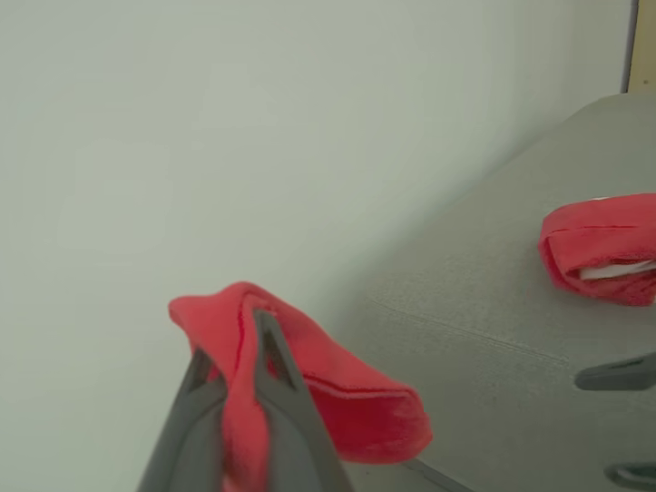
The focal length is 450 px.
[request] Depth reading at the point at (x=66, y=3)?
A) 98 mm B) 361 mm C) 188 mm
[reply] B) 361 mm
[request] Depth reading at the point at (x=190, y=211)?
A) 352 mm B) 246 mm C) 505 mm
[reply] C) 505 mm
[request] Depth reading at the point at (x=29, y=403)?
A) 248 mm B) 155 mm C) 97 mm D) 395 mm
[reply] D) 395 mm
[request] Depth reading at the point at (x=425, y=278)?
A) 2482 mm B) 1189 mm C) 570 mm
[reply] C) 570 mm
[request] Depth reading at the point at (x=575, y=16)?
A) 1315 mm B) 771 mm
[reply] A) 1315 mm
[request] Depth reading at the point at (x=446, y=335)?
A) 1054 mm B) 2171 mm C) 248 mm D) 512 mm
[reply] D) 512 mm
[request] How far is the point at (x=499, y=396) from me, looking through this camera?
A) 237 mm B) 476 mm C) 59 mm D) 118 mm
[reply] B) 476 mm
